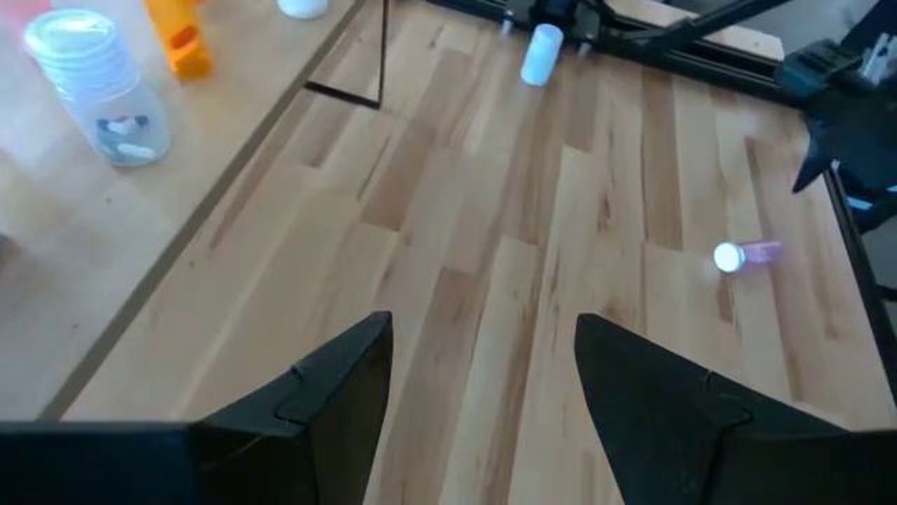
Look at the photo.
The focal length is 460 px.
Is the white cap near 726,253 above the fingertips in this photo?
Yes.
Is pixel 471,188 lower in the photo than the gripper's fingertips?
No.
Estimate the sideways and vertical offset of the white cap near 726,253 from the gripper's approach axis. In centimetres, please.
Move 25.3cm to the right and 8.9cm down.
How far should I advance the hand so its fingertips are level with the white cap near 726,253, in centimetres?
31.2cm or so.
